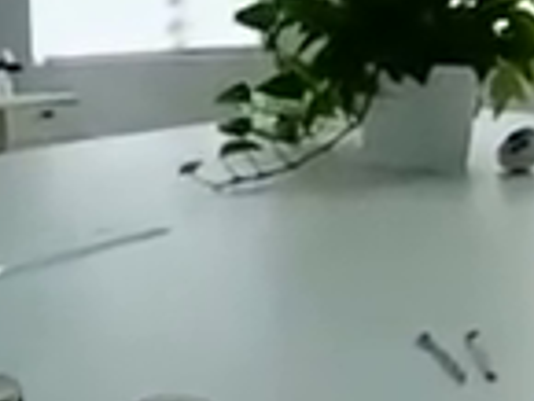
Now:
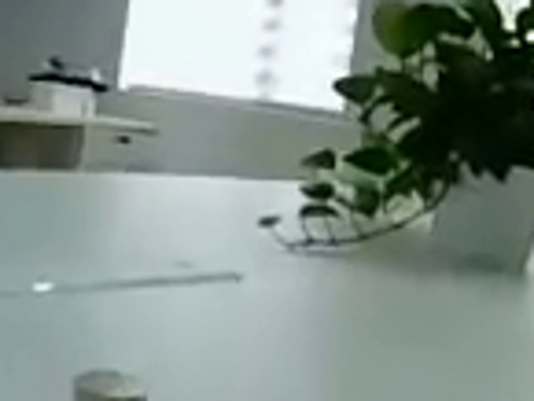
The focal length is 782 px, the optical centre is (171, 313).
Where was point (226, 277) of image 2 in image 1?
[152, 234]
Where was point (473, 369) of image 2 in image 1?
[423, 283]
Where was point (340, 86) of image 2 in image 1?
[243, 17]
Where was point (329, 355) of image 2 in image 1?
[266, 295]
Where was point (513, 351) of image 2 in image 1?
[464, 255]
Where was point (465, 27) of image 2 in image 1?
out of view
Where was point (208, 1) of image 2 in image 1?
out of view
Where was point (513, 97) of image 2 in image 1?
out of view
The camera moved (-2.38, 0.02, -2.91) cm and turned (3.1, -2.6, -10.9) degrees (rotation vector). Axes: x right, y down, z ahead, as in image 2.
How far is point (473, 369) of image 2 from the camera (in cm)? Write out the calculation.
Same point in image 1: (423, 283)
Lens distortion: too large to triangulate
Depth by eye ≈ 48.3 cm
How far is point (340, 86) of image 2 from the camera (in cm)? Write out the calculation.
Same point in image 1: (243, 17)
Lens distortion: too large to triangulate
Depth by eye ≈ 92.3 cm
